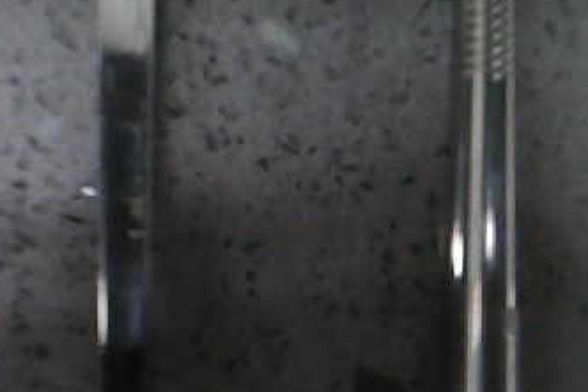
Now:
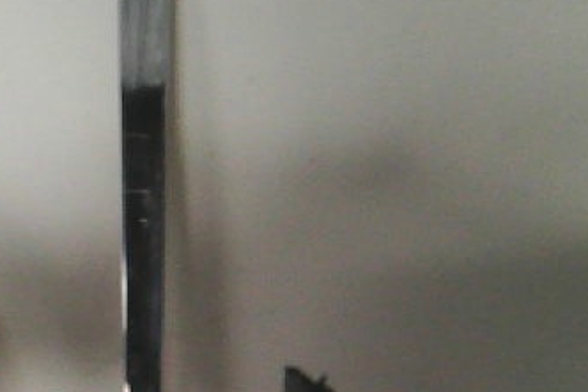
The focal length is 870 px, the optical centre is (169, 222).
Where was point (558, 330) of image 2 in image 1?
out of view
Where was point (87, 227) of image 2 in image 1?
out of view
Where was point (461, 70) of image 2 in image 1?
out of view
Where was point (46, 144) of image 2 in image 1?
out of view
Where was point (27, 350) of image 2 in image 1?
out of view
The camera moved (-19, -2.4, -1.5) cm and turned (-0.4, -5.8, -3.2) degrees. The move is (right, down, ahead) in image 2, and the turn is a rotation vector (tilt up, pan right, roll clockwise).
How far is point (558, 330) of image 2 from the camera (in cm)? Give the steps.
Match in image 1: out of view, so can't triangulate
Depth ≈ 15.5 cm
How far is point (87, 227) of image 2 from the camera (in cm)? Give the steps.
Match in image 1: out of view, so can't triangulate
Depth ≈ 15.6 cm
